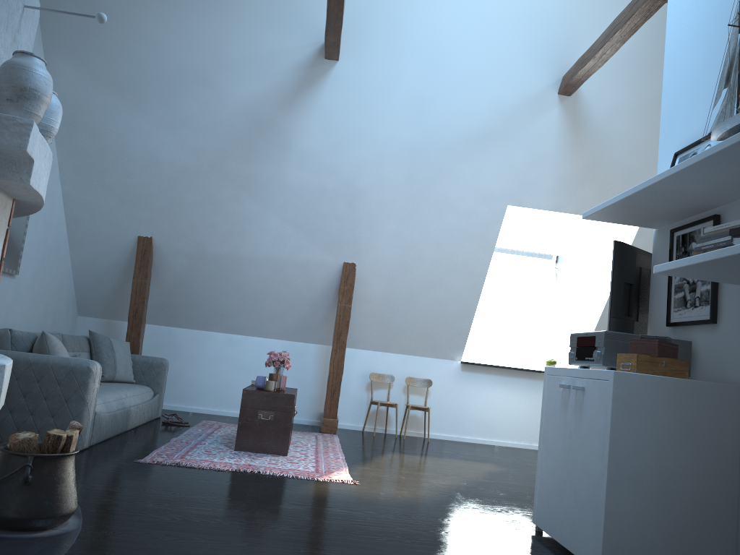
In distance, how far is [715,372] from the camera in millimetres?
3156

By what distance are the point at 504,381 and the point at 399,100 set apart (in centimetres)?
371

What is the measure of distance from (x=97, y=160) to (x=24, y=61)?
4156 mm

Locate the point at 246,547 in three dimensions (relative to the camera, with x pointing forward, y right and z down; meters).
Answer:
(2.71, -0.52, 1.14)

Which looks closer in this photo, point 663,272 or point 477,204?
point 663,272

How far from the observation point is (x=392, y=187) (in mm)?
6541

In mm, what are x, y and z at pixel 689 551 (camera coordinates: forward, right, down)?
(2832, 1410, 1209)

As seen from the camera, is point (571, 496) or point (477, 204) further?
point (477, 204)

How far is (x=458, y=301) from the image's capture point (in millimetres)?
7327

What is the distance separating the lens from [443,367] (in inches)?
307

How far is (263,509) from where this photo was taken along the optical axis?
11.1 feet

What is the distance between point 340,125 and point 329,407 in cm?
306

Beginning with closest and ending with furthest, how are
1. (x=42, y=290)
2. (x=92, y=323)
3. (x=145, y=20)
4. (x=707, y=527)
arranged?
(x=707, y=527)
(x=145, y=20)
(x=42, y=290)
(x=92, y=323)

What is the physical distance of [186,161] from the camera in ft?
21.0

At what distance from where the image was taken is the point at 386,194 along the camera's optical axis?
21.6ft

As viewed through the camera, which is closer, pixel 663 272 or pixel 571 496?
pixel 663 272

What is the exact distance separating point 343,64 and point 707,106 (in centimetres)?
329

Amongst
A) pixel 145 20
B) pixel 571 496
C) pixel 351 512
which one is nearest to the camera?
pixel 571 496

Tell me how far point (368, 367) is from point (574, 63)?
4.03 m

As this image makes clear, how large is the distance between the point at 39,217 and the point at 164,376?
6.43 ft

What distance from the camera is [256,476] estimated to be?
4.20 m

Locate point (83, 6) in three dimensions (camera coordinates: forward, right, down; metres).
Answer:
(5.60, -2.50, -2.36)

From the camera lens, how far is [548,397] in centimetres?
364
